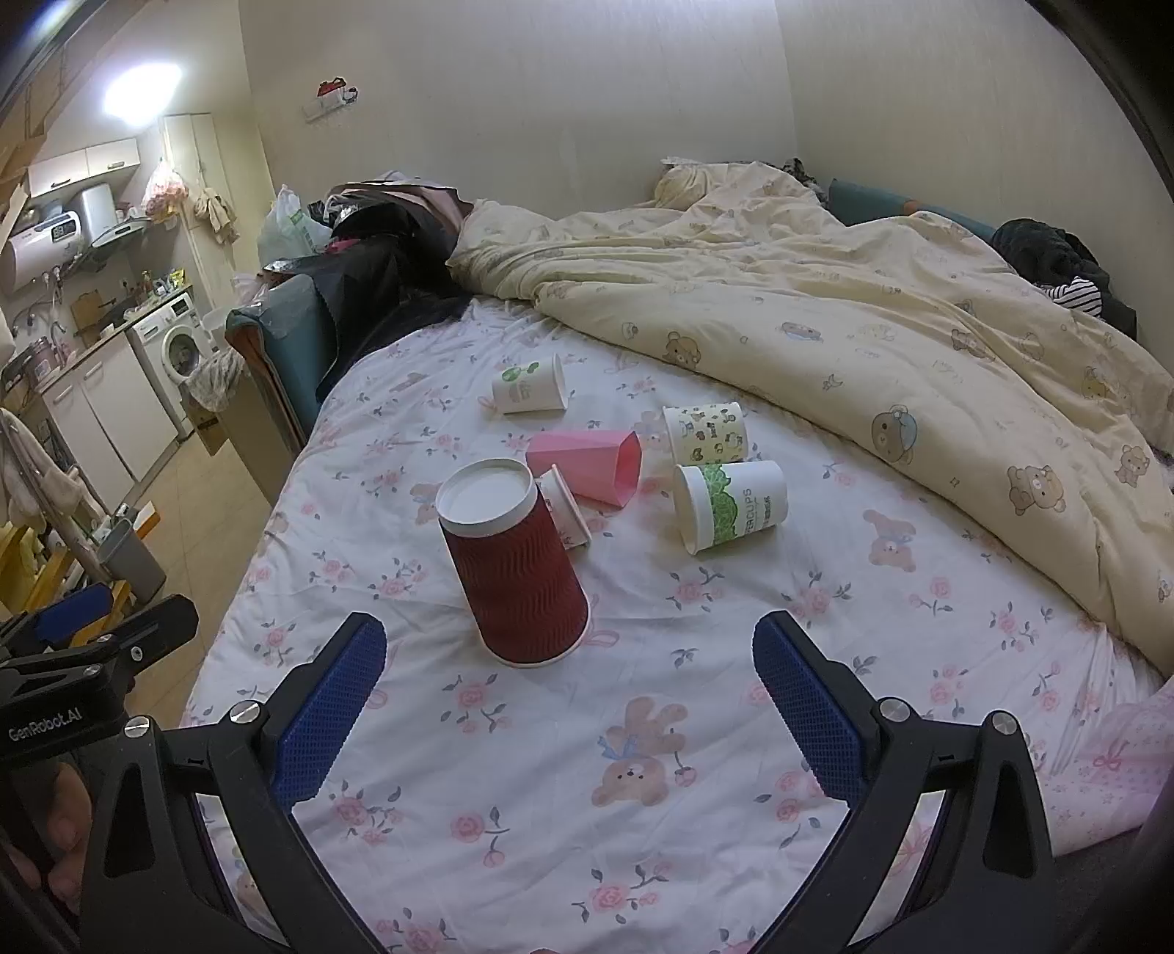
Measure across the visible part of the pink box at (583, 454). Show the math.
Real size ≈ 5.6 cm
Opposite edges: (582, 495), (584, 431)
Size in pixels = √((584 - 582)² + (495 - 431)²) = 64 px
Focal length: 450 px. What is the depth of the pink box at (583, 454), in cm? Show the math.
Depth = focal length × real size / size in pixels = 450 × 5.6 / 64 = 39.4 cm
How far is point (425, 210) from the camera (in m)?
1.043
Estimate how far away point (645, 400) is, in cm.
52.5
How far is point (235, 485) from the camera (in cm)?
141.7
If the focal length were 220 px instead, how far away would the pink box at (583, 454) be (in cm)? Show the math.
Depth = focal length × real size / size in pixels = 220 × 5.6 / 64 = 19.2 cm
